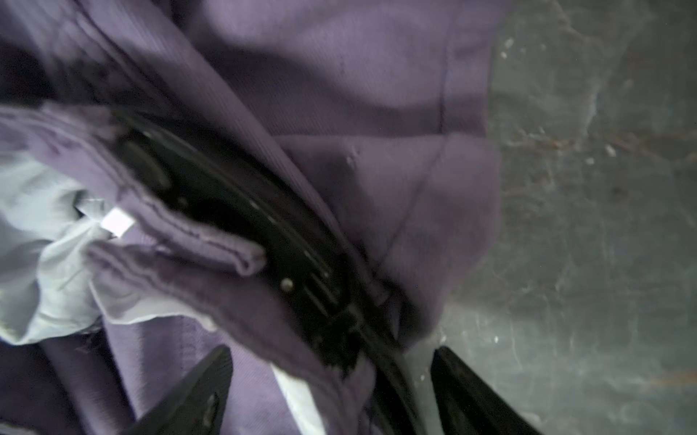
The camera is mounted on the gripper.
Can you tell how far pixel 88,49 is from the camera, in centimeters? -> Roughly 7.7 cm from the viewpoint.
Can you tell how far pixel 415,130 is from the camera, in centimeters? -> Roughly 10.1 cm from the viewpoint.
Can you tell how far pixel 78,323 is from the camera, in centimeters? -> Roughly 11.8 cm from the viewpoint.
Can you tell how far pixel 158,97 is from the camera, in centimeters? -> Roughly 8.2 cm from the viewpoint.
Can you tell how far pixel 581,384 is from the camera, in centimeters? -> Roughly 11.9 cm from the viewpoint.
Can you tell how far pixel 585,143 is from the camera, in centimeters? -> Roughly 9.6 cm from the viewpoint.
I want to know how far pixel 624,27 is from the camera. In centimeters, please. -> Close to 8.6 cm.
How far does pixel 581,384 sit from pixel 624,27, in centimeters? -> Looks like 14.3 cm.
